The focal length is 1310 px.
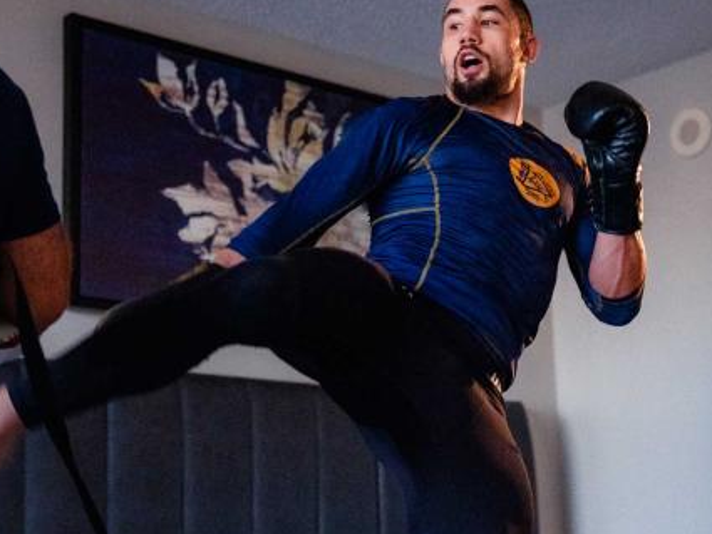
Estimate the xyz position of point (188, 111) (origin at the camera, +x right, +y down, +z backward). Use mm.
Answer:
(-510, -475, -3990)

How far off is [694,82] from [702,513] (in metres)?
1.49

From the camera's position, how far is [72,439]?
3.34m

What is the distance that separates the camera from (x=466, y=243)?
6.95 ft

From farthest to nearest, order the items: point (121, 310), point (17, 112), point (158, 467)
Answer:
point (158, 467), point (121, 310), point (17, 112)

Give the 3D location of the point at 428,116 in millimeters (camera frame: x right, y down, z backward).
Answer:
(126, -263, -2279)

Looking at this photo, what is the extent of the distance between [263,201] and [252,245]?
1.96 meters

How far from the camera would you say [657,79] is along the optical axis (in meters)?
4.73

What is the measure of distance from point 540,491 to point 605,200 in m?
2.66

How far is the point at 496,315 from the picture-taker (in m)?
2.10

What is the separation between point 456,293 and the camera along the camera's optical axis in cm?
208

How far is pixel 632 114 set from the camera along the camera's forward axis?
6.97 feet

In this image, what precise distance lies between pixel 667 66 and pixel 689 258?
28.3 inches

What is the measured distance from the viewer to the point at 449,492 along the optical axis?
1.94 metres

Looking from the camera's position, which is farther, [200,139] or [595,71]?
[595,71]

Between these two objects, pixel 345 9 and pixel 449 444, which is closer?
pixel 449 444

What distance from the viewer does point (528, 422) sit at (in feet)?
15.3

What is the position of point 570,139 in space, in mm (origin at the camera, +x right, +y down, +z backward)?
(818, -486, -4976)

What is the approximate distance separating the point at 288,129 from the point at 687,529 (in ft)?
6.19

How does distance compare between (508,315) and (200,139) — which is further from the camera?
(200,139)

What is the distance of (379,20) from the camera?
168 inches

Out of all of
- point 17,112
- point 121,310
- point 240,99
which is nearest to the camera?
point 17,112

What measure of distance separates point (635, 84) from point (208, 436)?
218cm
